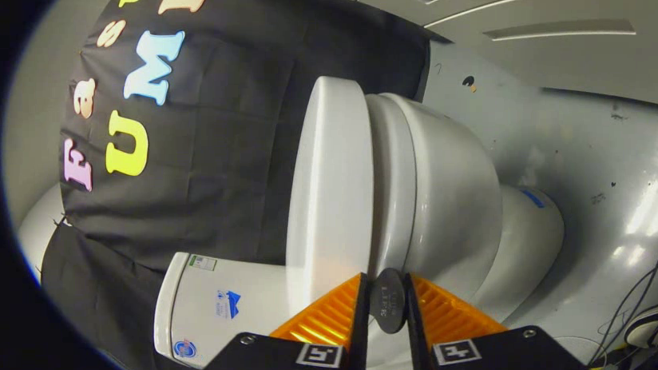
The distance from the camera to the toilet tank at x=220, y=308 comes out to 16.4 inches.
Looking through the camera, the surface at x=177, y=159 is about 39.6 inches away.
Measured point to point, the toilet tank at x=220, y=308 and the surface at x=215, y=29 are 43.2 inches apart.
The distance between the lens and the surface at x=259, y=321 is 16.4 inches.
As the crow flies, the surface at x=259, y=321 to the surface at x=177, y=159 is 34.9 inches.
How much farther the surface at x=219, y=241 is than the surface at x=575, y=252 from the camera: 35.2 inches.
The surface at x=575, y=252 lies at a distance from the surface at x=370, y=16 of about 44.9 inches.
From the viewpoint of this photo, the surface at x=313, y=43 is 35.1 inches away.
